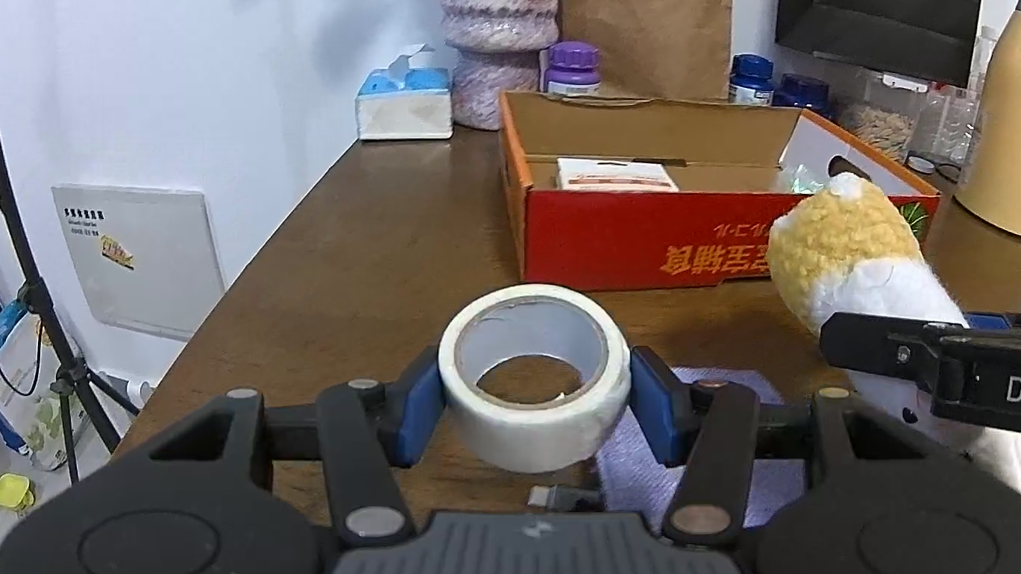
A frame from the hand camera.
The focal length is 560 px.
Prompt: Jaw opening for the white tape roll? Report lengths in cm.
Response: Approx. 4.6cm.

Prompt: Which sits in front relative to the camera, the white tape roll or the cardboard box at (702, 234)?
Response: The white tape roll.

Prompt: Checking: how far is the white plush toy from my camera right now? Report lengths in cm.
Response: Approx. 17.9cm.

